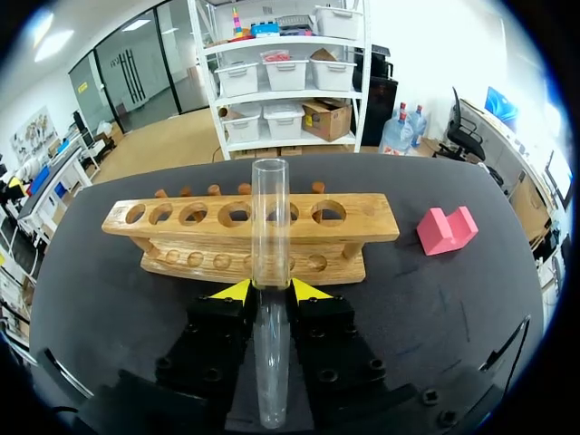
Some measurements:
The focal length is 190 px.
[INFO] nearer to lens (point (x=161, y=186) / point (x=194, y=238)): point (x=194, y=238)
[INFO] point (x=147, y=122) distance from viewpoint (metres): 2.75
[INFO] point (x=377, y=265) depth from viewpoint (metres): 0.17
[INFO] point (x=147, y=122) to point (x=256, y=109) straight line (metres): 2.80
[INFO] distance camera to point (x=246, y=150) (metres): 1.62
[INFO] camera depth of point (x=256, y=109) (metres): 1.44
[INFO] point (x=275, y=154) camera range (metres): 1.55
